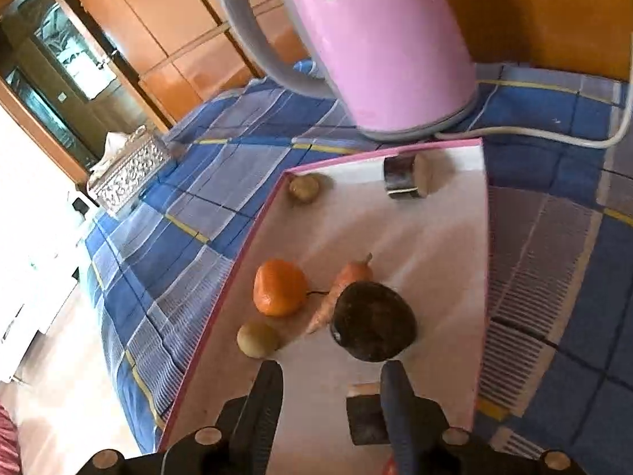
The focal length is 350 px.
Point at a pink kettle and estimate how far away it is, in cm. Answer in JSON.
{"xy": [374, 19], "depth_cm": 22.6}
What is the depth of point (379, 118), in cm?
30.4
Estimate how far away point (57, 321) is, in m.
2.046
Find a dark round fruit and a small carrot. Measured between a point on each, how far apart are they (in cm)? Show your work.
Dark round fruit: pixel (374, 325), depth: about 18.8 cm
Small carrot: pixel (355, 271), depth: about 22.6 cm
Gap across the image: about 3.1 cm
Depth gap = 22.6 - 18.8 = 3.8 cm
Total distance = sqrt(gap across the image^2 + depth gap^2) = sqrt(3.1^2 + 3.8^2) = 4.9 cm
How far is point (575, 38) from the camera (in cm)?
24.8
